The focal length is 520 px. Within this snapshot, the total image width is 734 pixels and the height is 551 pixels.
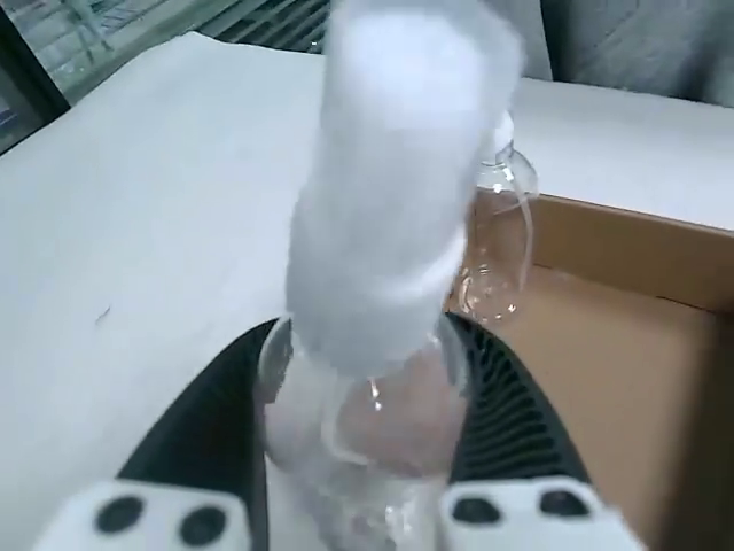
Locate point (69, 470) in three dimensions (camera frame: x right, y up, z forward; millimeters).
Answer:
(-171, -108, 287)

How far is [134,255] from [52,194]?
161mm

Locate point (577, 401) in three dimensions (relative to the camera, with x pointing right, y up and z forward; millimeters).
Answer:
(97, -61, 254)

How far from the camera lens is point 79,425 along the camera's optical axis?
0.307 metres

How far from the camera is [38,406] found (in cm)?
32.2

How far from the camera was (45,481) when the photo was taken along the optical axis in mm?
285

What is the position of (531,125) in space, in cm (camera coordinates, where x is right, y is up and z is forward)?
(12.2, 12.0, 41.4)

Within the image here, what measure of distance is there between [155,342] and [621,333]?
282mm

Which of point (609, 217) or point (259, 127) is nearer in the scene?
point (609, 217)

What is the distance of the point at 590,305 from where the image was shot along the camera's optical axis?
0.286 meters

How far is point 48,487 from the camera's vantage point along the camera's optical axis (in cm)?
28.2

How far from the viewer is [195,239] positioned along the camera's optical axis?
1.326ft

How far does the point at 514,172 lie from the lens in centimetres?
21.8

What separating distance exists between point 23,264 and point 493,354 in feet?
1.456

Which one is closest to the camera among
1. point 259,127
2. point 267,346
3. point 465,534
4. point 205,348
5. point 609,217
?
point 465,534

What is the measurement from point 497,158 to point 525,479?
151 mm

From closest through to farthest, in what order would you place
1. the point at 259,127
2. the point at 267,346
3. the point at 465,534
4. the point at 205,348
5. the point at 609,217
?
1. the point at 465,534
2. the point at 267,346
3. the point at 609,217
4. the point at 205,348
5. the point at 259,127

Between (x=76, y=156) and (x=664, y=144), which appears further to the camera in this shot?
(x=76, y=156)

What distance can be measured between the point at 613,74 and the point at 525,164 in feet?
0.777

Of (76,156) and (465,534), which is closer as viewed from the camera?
(465,534)

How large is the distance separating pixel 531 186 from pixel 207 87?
18.86 inches

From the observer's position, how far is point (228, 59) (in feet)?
2.074

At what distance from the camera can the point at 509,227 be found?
0.786 ft
